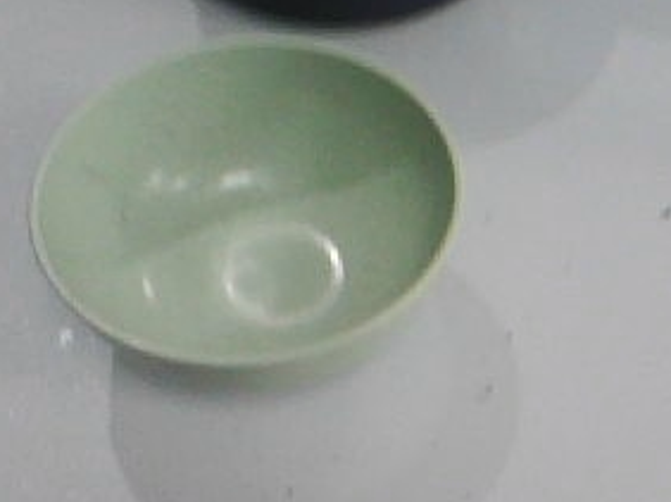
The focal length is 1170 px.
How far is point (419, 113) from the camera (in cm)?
39.5
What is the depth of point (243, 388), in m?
0.396
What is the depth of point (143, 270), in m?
0.422
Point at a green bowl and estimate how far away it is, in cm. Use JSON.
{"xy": [246, 205], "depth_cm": 44.0}
